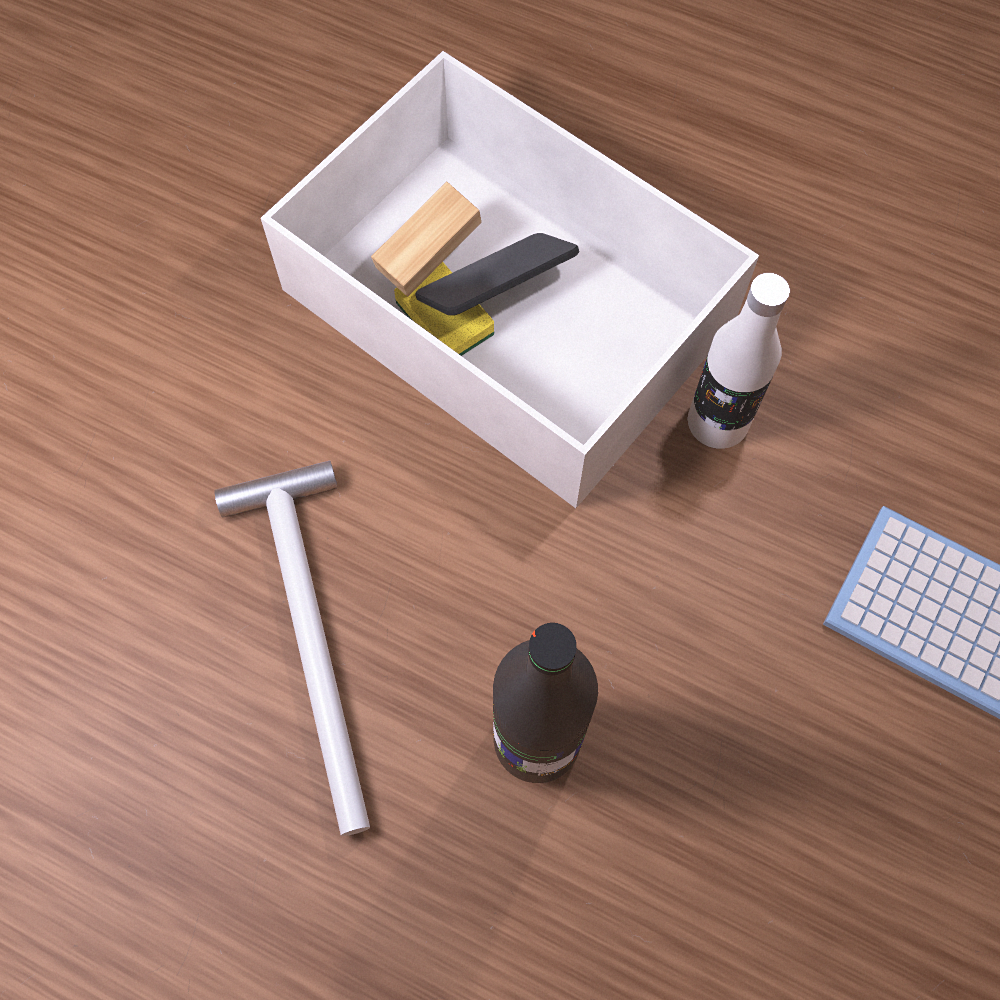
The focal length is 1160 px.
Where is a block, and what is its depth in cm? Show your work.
Position in the image: (427, 238)
Endpoints: (388, 277), (466, 199)
Span in pixels = sqrt((466 - 388)^2 + (277 - 199)^2) = 110 px
Actual span: about 10.9 cm
Distance from the camera = focal length * actual span / span in pixels = 1160 * 10.9 / 110 = 114.9 cm
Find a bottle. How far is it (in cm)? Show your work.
Position in the image: (543, 704)
Endpoints: (493, 703), (596, 703)
Span in pixels = 596 - 493 = 103 px
Actual span: about 7.3 cm
Distance from the camera = focal length * actual span / span in pixels = 1160 * 7.3 / 103 = 82.2 cm
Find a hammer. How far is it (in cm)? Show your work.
Position in the image: (307, 623)
Endpoints: (272, 475), (362, 831)
Span in pixels = sqrt((362 - 272)^2 + (831 - 475)^2) = 367 px
Actual span: about 33.3 cm
Distance from the camera = focal length * actual span / span in pixels = 1160 * 33.3 / 367 = 105.3 cm
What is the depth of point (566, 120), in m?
1.27
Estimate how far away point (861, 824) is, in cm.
97.8
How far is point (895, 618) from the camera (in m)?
1.03
